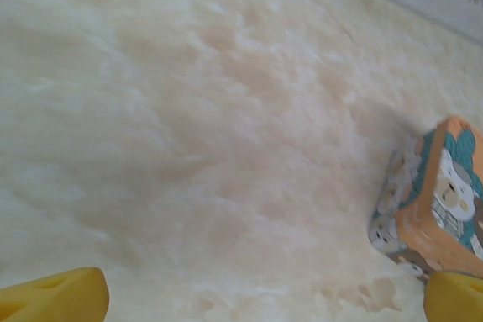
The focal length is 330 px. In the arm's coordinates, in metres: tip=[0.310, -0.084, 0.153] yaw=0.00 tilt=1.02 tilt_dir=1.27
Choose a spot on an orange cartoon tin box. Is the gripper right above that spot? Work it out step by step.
Orange cartoon tin box: at (462, 206)
Going straight down, the gripper lands at: (168, 318)
Error right in the picture ≈ 0.196 m
Error up in the picture ≈ 0.080 m
Picture right, in the arm's axes = (cos(yaw), sin(yaw)) = (cos(0.00), sin(0.00)) = (1.000, 0.000)
Picture up, in the arm's axes = (-sin(yaw), cos(yaw)) = (0.000, 1.000)
Move = error right · picture right + error up · picture up = 0.196 · (1.000, 0.000) + 0.080 · (0.000, 1.000) = (0.196, 0.080) m
Target = tip + move = (0.310, -0.084) + (0.196, 0.080) = (0.506, -0.004) m
Length of the move = √(0.196² + 0.080²) = 0.212 m
Lined up (within 0.02 m)? 0.212 ≥ 0.02, so no
